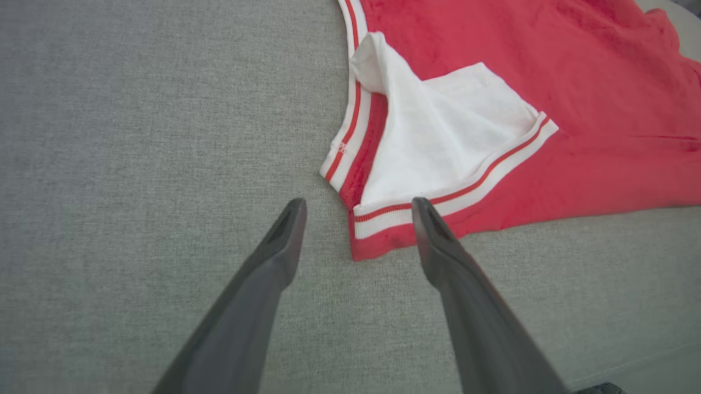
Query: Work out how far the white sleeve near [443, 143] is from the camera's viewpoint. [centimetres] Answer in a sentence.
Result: The white sleeve near [443, 143] appears at a camera distance of 15.4 cm.
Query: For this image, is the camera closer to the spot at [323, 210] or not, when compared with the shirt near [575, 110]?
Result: yes
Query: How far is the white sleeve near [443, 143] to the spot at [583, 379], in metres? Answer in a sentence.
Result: In the real scene, the white sleeve near [443, 143] and the spot at [583, 379] are separated by 0.182 m, point to point.
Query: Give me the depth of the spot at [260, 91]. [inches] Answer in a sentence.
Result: The distance from the camera to the spot at [260, 91] is 6.4 in.
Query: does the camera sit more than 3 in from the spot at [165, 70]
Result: yes
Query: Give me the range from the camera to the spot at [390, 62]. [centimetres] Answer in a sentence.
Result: The spot at [390, 62] is at a depth of 15.1 cm.
